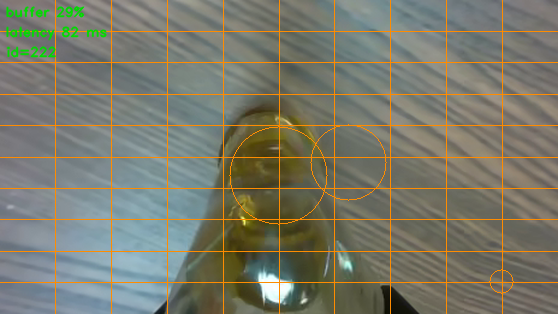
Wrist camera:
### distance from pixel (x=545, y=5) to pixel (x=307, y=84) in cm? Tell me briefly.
Looks like 10.9 cm.

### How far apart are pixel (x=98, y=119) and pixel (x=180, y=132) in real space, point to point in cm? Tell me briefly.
Looks like 3.8 cm.

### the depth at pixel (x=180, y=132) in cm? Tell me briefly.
Looks like 18.4 cm.

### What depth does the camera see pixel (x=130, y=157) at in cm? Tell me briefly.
Roughly 18.8 cm.

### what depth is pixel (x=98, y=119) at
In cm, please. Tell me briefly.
It's about 18.3 cm away.

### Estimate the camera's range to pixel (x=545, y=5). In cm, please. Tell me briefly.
Pixel (x=545, y=5) sits about 16.4 cm away.

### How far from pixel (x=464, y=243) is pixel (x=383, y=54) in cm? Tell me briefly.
The distance is about 10.7 cm.

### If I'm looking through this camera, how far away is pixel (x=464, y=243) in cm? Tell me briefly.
It's about 19.8 cm away.

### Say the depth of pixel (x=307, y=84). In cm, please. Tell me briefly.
I'd estimate 17.6 cm.

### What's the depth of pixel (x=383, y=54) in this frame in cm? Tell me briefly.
Looks like 17.2 cm.

